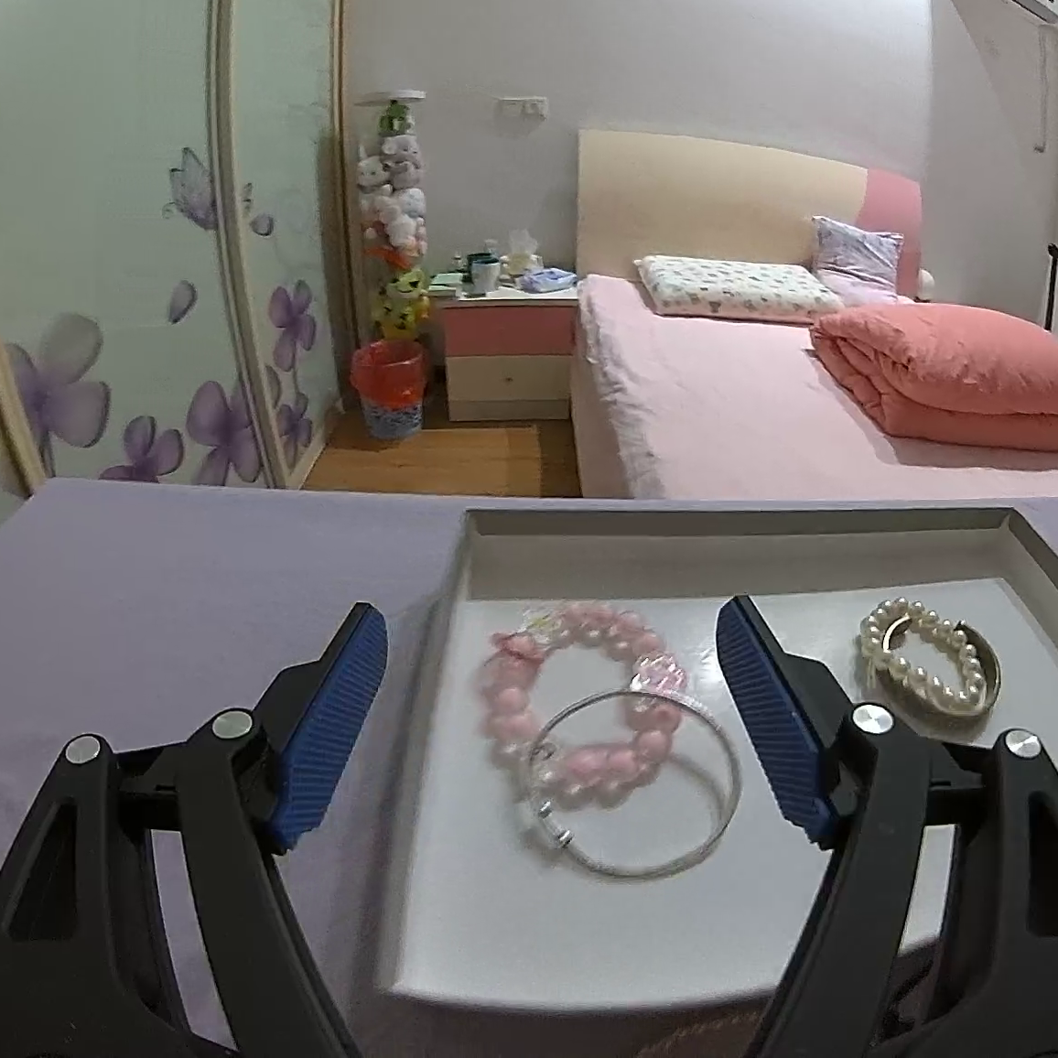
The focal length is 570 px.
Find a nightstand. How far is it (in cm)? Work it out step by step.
Pixel: (510, 340)
Edges: (507, 286), (509, 419)
Apparent size = √((509 − 507)² + (419 − 286)²) = 133 px
True size ≈ 46.5 cm
Distance = focal length × true size ÷ apparent size = 570 × 46.5 ÷ 133 = 199.3 cm
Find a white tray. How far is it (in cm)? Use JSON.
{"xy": [490, 923], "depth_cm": 12.8}
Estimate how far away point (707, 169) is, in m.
1.841
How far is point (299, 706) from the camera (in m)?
0.077
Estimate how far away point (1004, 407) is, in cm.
97.1
